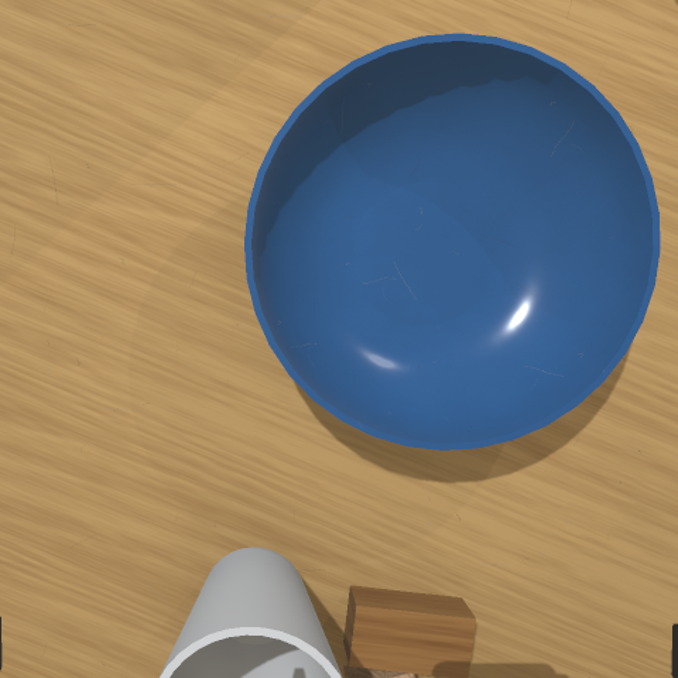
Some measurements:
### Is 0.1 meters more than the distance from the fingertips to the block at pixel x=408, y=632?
no

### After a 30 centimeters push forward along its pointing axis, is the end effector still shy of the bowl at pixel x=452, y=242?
no

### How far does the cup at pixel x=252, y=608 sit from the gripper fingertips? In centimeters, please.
15

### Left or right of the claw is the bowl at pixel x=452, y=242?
right

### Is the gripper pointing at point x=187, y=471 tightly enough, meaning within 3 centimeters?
no

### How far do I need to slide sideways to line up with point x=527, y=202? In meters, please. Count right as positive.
+0.11

